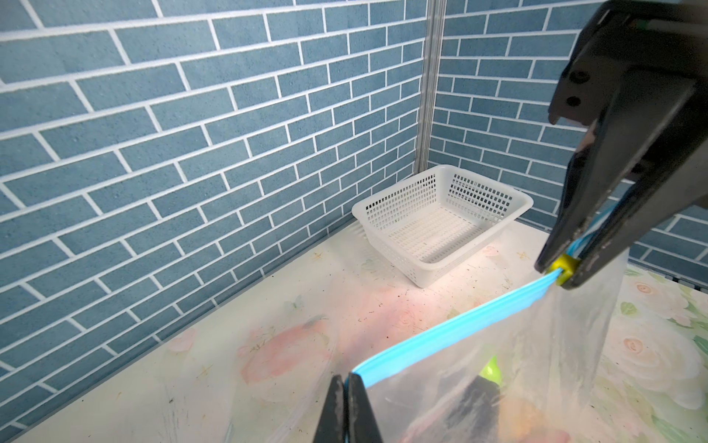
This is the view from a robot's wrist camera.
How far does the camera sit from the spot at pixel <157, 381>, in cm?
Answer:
45.1
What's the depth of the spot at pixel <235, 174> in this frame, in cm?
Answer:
48.9
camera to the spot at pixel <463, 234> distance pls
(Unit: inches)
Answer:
25.5
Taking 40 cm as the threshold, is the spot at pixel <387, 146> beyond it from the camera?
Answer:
Yes.
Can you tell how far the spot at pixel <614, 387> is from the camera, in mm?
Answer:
374
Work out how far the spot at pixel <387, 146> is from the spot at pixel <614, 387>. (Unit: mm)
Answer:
673
